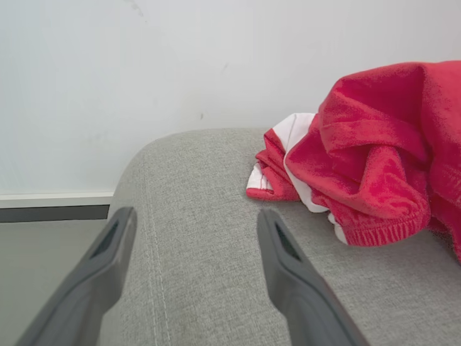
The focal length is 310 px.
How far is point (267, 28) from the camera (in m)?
0.53
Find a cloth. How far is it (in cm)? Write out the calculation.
Pixel: (405, 161)
Opposite edges: (389, 243), (438, 63)
Apparent size = sqrt((438 - 389)^2 + (243 - 63)^2) = 187 px
True size ≈ 9.4 cm
Distance = focal length * true size / apparent size = 310 * 9.4 / 187 = 15.6 cm
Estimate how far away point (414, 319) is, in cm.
16.0
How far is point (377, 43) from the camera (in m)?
0.57
